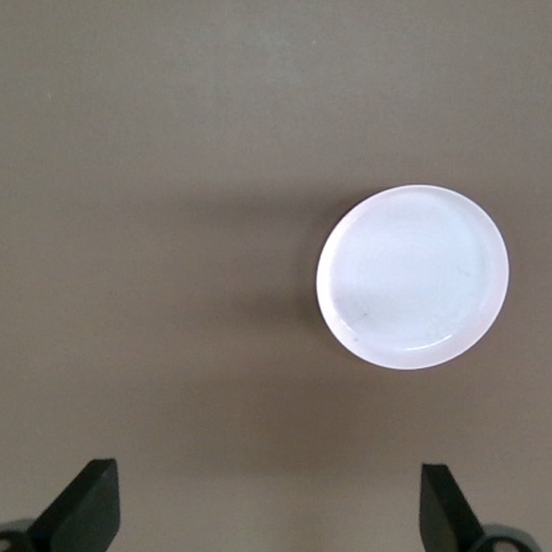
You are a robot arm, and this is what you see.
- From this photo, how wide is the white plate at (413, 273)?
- 7.3 in
